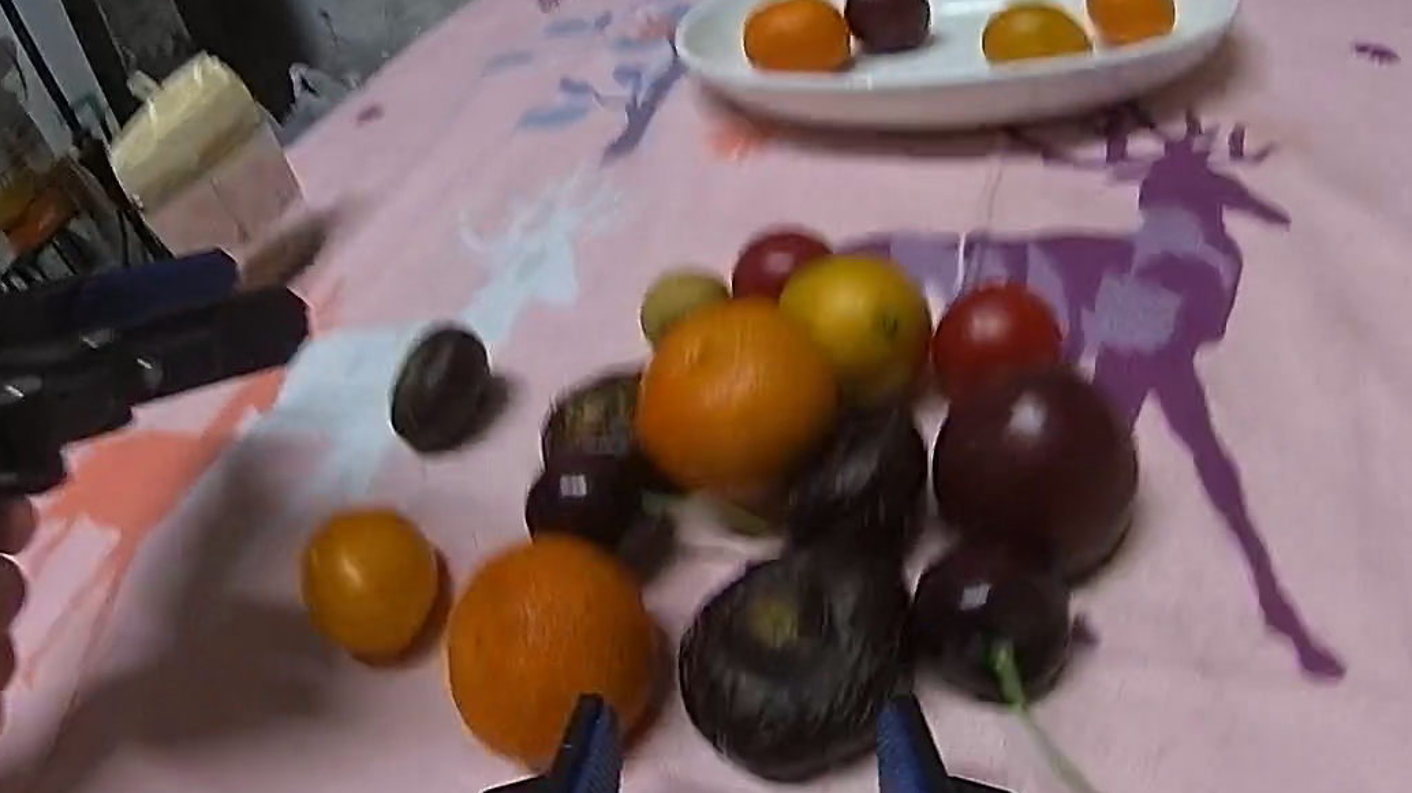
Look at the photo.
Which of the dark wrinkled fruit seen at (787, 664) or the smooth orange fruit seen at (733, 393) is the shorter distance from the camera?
The dark wrinkled fruit
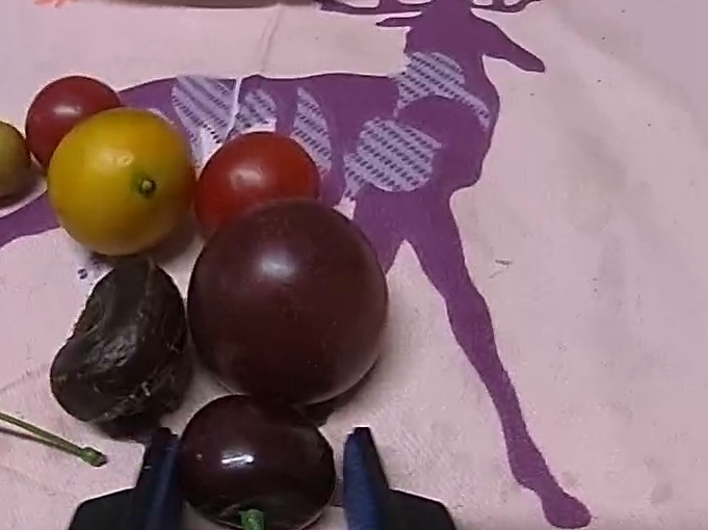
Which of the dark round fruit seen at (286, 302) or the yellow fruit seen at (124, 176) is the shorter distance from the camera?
The dark round fruit
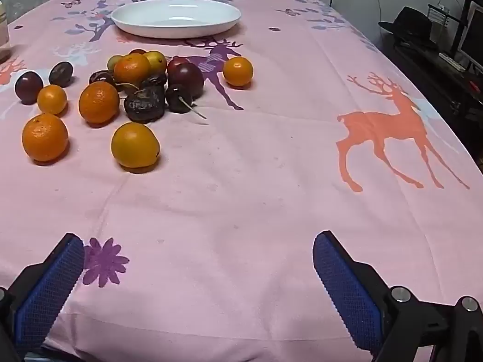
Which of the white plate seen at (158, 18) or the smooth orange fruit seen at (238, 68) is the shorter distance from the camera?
The smooth orange fruit
